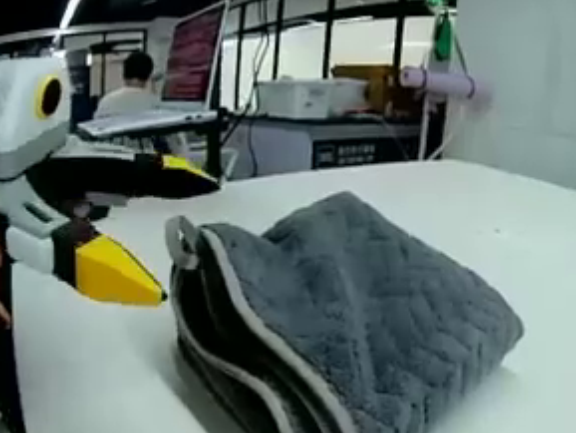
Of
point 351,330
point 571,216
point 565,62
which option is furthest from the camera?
point 565,62

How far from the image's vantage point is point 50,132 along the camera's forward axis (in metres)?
0.240

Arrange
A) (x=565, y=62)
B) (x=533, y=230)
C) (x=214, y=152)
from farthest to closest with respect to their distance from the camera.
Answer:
(x=565, y=62)
(x=214, y=152)
(x=533, y=230)

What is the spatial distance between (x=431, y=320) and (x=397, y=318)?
2.1 cm

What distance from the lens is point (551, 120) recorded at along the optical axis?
7.472 ft

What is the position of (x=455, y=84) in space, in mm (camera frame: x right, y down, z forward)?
(965, -819, 2303)

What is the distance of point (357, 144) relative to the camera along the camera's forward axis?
8.430 feet

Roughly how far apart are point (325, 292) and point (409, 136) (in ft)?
8.978

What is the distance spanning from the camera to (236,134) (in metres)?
2.924

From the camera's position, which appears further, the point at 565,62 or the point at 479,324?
the point at 565,62

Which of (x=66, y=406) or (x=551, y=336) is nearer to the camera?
(x=66, y=406)

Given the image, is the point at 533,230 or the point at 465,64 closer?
the point at 533,230

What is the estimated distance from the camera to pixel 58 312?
350mm

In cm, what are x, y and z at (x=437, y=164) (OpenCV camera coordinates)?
(42.0, -15.5, 114.2)

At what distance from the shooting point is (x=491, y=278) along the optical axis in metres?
0.410

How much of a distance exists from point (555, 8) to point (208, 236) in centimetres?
289.6

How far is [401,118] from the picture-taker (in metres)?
2.818

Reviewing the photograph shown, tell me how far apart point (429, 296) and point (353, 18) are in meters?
4.593

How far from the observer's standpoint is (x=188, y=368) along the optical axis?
0.279m

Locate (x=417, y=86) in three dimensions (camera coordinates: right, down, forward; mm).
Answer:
(710, -761, 2258)

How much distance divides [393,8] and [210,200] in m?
3.859

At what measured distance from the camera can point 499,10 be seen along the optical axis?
2365 millimetres

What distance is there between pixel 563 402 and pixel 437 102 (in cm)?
268.5
